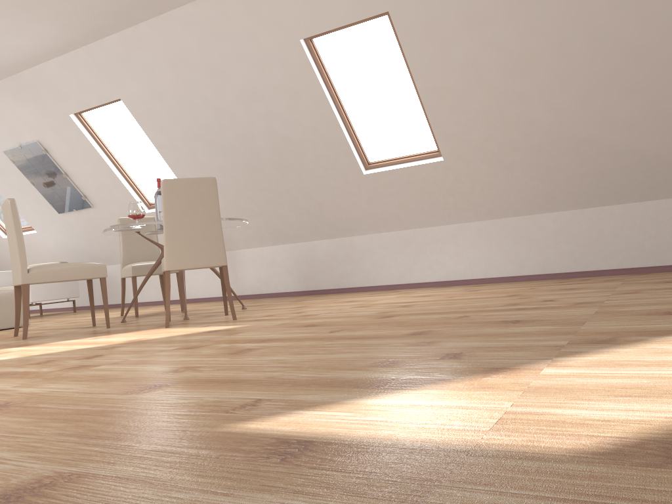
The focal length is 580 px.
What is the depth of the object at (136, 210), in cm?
457.3
